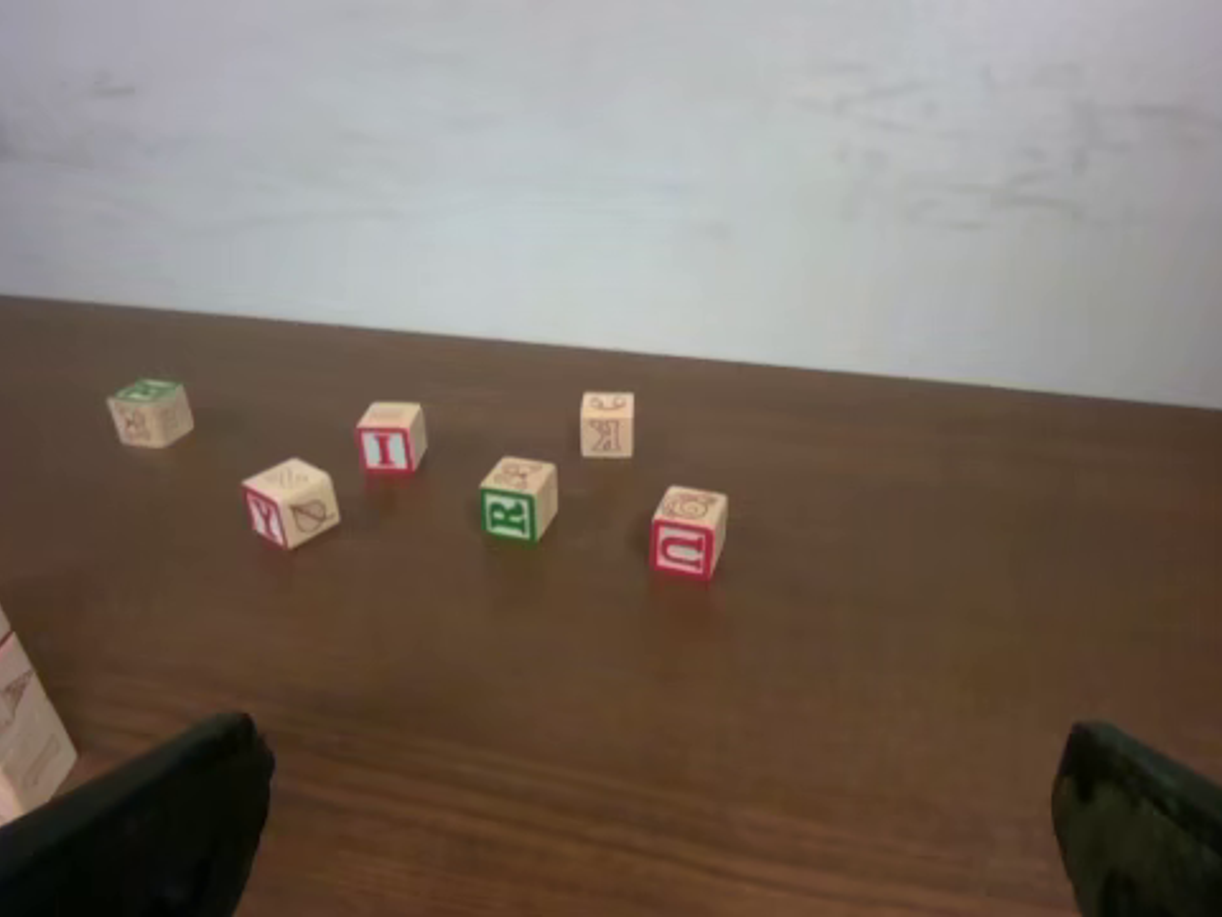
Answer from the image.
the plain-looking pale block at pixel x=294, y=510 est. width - 4.2 centimeters
